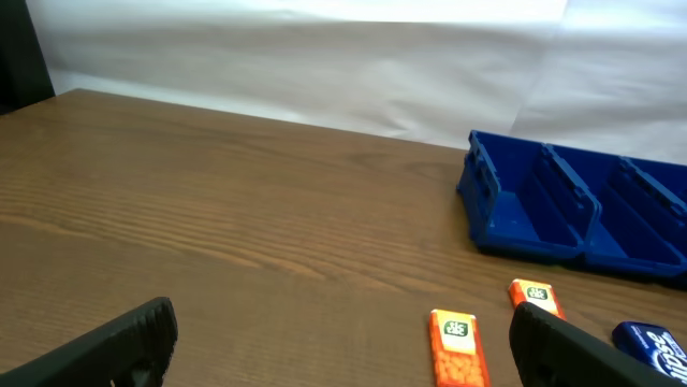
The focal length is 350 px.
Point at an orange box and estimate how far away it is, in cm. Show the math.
Position in the image: (454, 332)
Endpoints: (433, 351), (481, 345)
Span in the image = √((481 - 433)² + (351 - 345)²) = 48 px
Actual span ≈ 3.9 cm
Depth = focal length × actual span / span in the image = 350 × 3.9 / 48 = 28.4 cm
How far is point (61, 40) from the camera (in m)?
0.606
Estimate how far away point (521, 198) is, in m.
0.473
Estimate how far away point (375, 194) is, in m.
0.459
